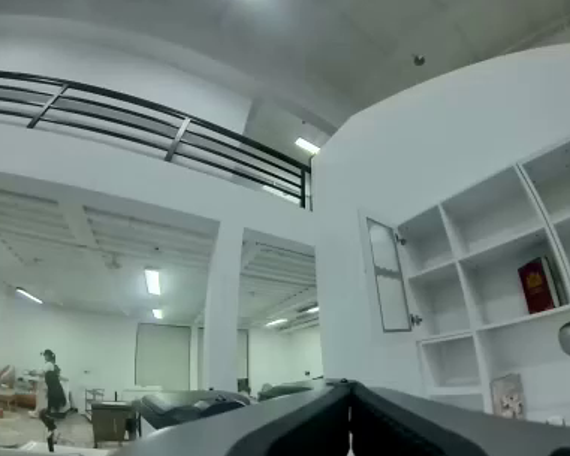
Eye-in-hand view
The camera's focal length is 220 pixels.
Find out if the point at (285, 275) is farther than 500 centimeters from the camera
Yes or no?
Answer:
No.
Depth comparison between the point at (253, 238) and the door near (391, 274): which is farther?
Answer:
The point at (253, 238) is further away.
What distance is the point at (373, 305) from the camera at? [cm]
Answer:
Depth: 81.4 centimeters.
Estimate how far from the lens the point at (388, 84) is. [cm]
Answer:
Somewhere near 393.2 centimeters.
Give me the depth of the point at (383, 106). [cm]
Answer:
The depth is 203.8 centimeters.
